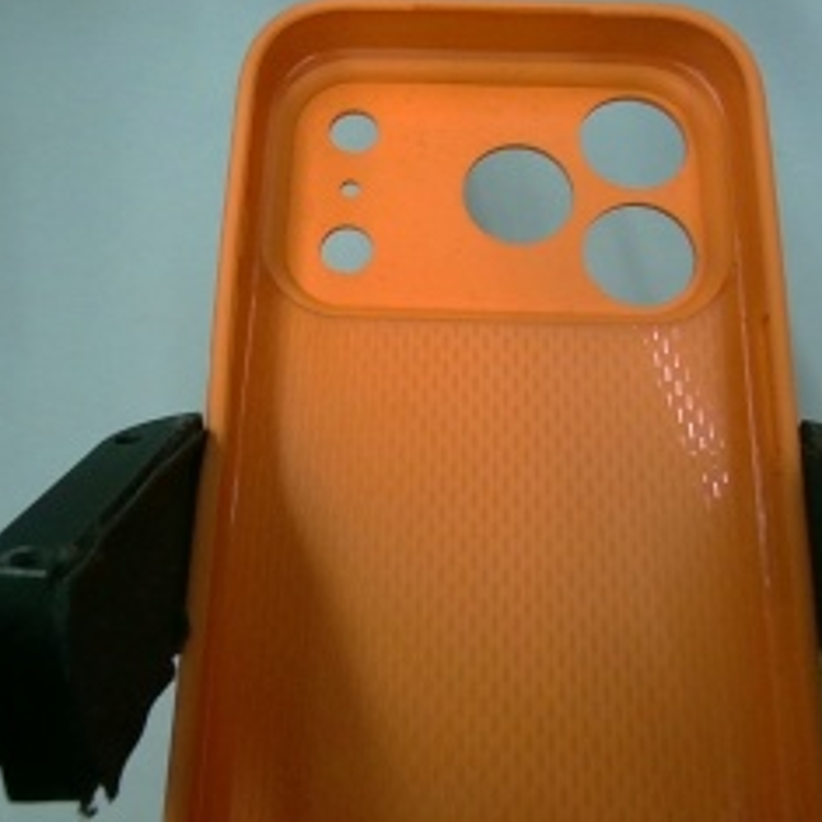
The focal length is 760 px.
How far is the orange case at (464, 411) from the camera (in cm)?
8.5
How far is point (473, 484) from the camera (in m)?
0.09
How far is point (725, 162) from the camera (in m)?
0.10
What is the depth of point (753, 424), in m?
0.09
